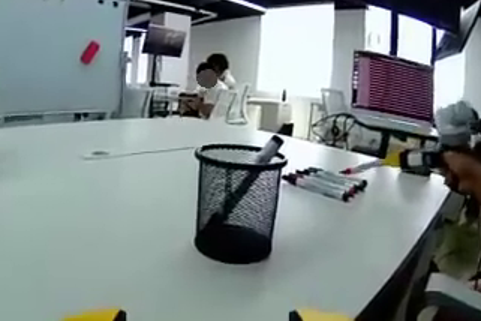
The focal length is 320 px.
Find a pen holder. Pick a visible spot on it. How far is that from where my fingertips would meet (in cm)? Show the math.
Where the fingertips would meet: pixel (192, 297), depth ~ 12.4 cm
Pen holder: pixel (240, 186), depth ~ 27.5 cm
Forward = object depth - fingertip depth = 27.5 - 12.4 = 15.1 cm
Right of the fingertips ~ 3.9 cm
Down from the fingertips ~ -4.1 cm
Distance = sqrt(forward**2 + right**2 + down**2) = sqrt(15.1**2 + 3.9**2 + (-4.1)**2) = 16.1 cm
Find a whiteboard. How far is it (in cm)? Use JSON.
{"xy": [33, 32], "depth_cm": 118.1}
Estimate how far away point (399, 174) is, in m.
0.678
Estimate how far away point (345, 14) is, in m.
4.520
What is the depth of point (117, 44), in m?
1.442
